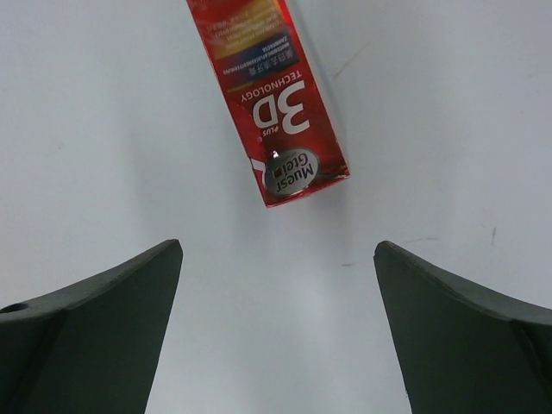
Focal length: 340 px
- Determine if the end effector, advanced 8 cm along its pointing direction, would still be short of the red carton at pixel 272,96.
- yes
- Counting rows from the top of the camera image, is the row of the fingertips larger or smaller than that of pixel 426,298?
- smaller
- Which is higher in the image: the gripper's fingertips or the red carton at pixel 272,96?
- the red carton at pixel 272,96
